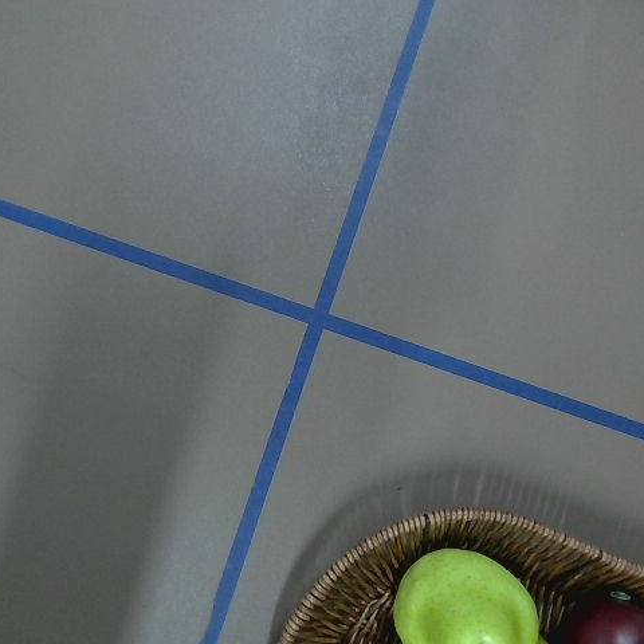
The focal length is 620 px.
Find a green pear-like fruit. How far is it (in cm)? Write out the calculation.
Location: (456, 596)
Edge pixels: (396, 596), (530, 596)
Span in the image = 530 - 396 = 134 px
Real span ≈ 7.1 cm
Depth = focal length · real span / span in the image = 620 · 7.1 / 134 = 32.9 cm
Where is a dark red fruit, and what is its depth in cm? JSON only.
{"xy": [608, 617], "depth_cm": 34.0}
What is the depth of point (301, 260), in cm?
39.2
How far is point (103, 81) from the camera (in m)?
0.39
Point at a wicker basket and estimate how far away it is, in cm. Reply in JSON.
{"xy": [346, 609], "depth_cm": 35.9}
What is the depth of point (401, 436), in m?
0.39
